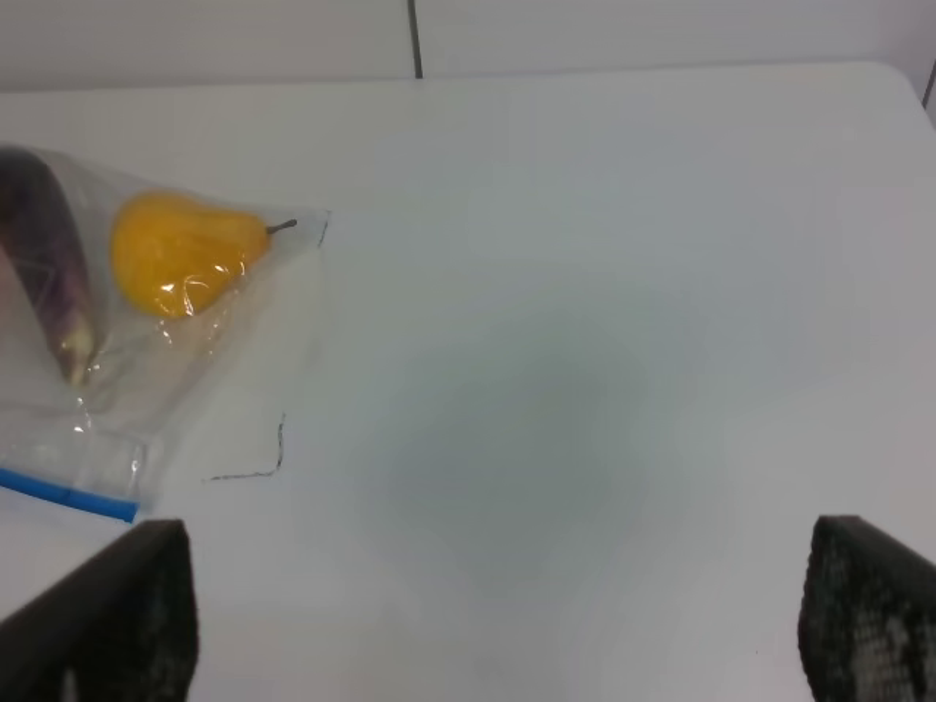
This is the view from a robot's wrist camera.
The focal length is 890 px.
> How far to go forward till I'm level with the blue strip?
10.3 in.
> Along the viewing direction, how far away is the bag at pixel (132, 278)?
19.7 in.
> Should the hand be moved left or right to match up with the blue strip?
Left.
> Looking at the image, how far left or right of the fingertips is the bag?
7.1 in to the left.
